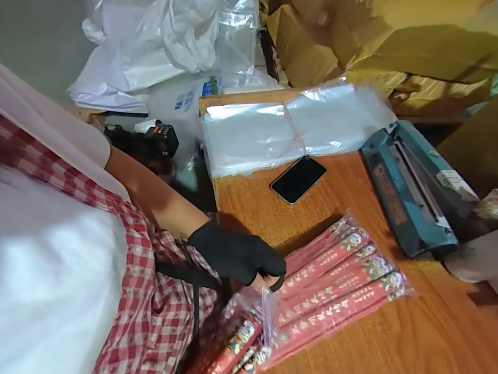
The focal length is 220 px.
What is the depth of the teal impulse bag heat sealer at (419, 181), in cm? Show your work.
Edge pixels: (395, 122), (454, 246)
True size across the line of sight ≈ 29.6 cm
Size in pixels = sqrt((454 - 395)^2 + (246 - 122)^2) = 137 px
Depth = focal length * true size / size in pixels = 220 * 29.6 / 137 = 47.5 cm
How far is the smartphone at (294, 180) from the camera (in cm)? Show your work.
Edge pixels: (279, 196), (317, 161)
True size across the line of sight ≈ 12.8 cm
Size in pixels = sqrt((317 - 279)^2 + (196 - 161)^2) = 52 px
Depth = focal length * true size / size in pixels = 220 * 12.8 / 52 = 54.2 cm
